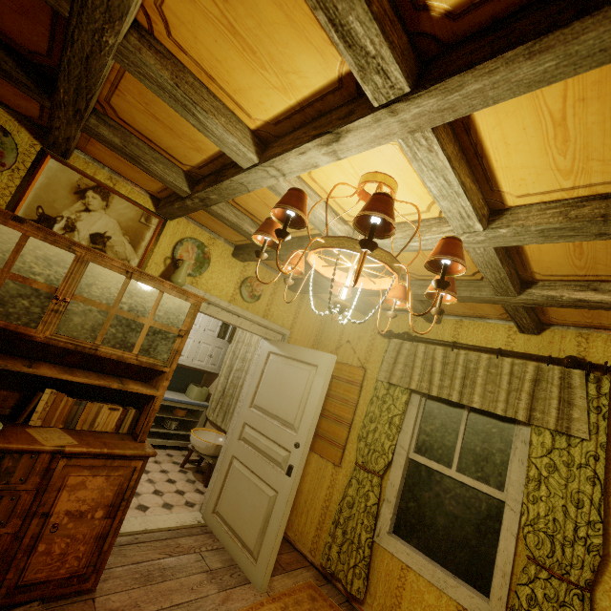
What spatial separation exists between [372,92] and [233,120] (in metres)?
0.76

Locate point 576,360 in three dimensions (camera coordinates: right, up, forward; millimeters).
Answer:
(2047, -415, 2311)

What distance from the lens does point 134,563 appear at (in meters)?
2.48

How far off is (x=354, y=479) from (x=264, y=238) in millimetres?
2772

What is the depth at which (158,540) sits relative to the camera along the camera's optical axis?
2838 mm

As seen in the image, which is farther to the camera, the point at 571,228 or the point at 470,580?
the point at 470,580

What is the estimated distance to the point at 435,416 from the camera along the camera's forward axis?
3.06 metres

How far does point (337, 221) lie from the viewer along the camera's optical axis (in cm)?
204

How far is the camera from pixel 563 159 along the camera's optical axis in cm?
116

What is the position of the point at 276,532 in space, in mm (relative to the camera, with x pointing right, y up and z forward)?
(-255, -1989, 2680)

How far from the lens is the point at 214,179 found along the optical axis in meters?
1.98

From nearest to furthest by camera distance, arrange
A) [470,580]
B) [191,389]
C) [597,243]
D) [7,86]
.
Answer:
[597,243] → [7,86] → [470,580] → [191,389]

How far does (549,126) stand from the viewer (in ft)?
3.48

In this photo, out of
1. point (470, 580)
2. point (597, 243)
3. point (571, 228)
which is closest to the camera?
point (571, 228)

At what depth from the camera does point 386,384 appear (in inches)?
130

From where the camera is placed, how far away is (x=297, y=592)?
275 centimetres

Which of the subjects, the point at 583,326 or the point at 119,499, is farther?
the point at 583,326

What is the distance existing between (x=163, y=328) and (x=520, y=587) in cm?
318

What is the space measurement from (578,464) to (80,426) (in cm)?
356

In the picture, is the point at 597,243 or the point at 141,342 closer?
the point at 597,243

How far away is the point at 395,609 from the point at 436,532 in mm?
719

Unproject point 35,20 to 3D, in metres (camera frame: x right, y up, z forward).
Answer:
(-1.18, 1.24, 1.33)

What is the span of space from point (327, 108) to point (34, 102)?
199cm
